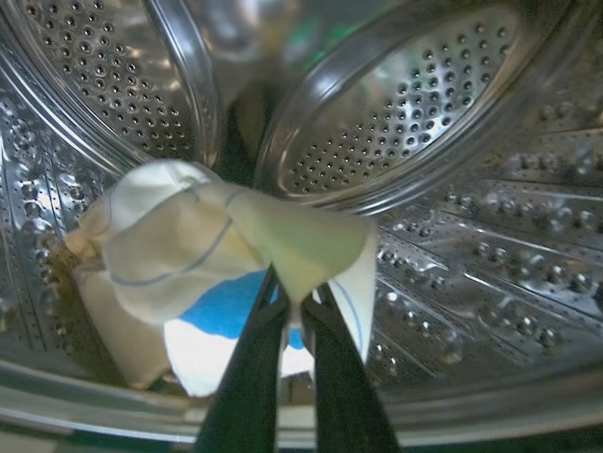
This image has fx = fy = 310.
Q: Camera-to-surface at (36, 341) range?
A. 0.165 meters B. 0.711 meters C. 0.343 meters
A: A
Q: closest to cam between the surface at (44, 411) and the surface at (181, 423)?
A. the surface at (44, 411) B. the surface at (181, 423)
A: A
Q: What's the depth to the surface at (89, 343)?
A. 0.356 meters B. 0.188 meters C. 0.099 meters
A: B
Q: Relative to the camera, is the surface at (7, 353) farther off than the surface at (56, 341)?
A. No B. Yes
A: A
